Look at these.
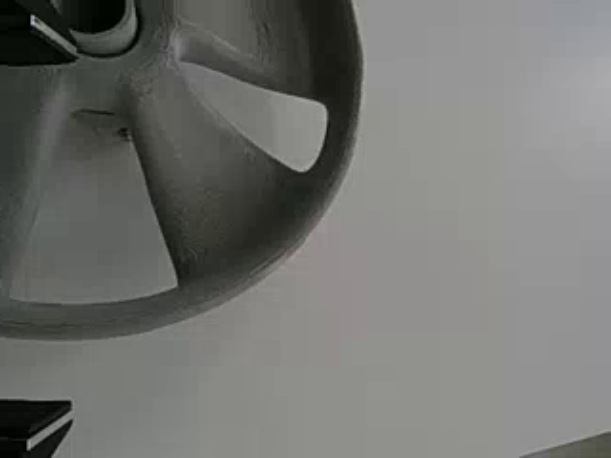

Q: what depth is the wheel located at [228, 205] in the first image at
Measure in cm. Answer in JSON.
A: {"answer_cm": 21.3}
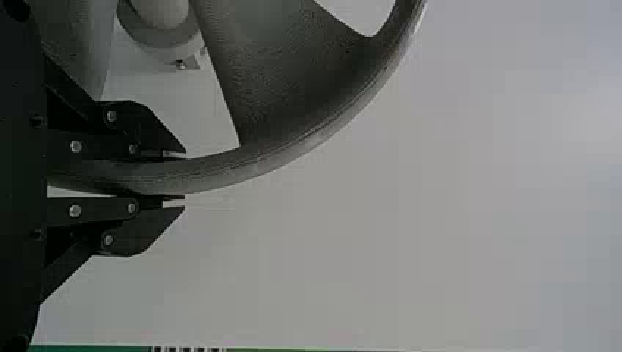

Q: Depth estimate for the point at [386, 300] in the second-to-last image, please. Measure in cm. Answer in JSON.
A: {"answer_cm": 31.3}
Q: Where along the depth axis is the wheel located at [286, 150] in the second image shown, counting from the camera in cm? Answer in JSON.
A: {"answer_cm": 13.1}
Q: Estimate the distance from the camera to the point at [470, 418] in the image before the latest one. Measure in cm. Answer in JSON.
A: {"answer_cm": 31.5}
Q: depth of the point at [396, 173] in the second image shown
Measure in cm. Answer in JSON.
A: {"answer_cm": 34.9}
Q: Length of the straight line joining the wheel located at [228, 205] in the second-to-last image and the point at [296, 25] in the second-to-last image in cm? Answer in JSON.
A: {"answer_cm": 12.0}
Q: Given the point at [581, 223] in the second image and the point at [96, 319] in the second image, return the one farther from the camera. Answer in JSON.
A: {"answer": "point at [581, 223] in the second image"}
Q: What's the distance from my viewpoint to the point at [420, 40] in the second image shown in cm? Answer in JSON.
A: {"answer_cm": 36.9}
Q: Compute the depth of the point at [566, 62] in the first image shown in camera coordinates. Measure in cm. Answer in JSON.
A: {"answer_cm": 41.6}
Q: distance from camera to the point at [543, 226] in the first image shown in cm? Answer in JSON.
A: {"answer_cm": 36.9}
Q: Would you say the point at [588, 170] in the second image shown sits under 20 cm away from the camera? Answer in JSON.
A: {"answer": false}
